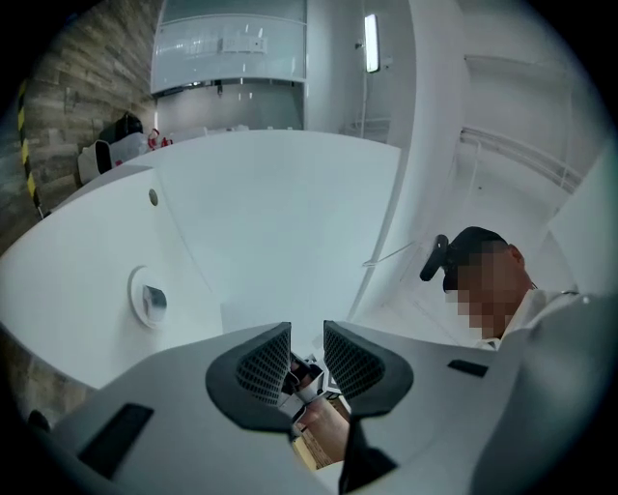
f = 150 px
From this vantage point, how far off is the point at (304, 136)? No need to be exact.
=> Depth: 58cm.
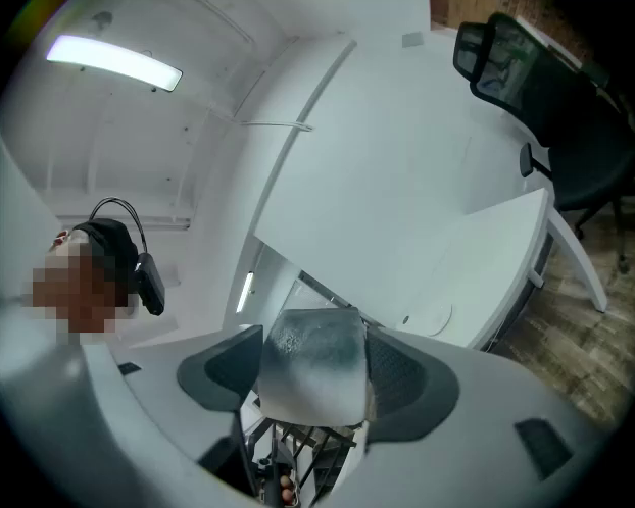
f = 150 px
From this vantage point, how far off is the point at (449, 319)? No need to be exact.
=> Depth: 45cm.
